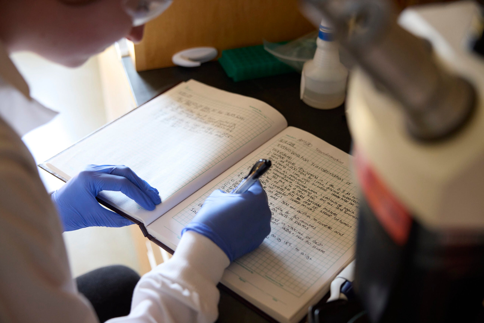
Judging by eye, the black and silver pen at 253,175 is 25.7 in from the camera.
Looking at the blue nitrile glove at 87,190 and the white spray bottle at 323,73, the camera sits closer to the blue nitrile glove.
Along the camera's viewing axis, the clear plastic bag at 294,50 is 38.1 in out.
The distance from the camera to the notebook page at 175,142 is 31.4 in.
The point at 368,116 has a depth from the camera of 14.5 in.
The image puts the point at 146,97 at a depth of 35.9 in.
